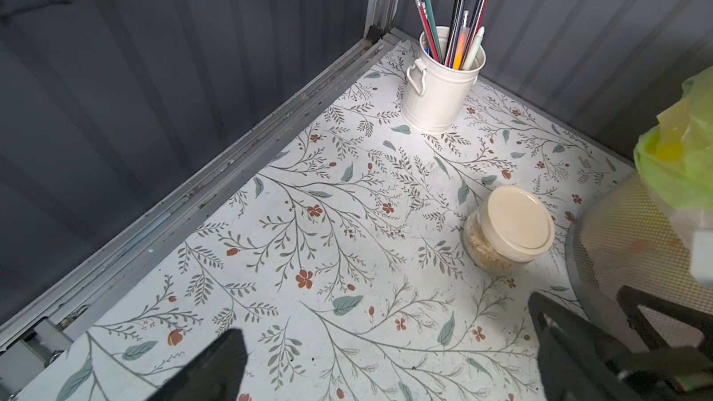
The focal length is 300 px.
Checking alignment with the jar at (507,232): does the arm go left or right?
Right, no doubt.

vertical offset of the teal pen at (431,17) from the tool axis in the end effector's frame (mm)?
Move 82 millimetres up.

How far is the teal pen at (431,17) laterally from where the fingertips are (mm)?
Approximately 54 millimetres to the right.

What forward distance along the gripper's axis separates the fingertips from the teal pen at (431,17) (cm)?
Around 38 centimetres to go.

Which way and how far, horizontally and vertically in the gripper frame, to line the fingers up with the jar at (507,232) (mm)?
Go 123 millimetres to the right and 105 millimetres down.

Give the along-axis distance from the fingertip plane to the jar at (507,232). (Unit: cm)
19 centimetres forward.

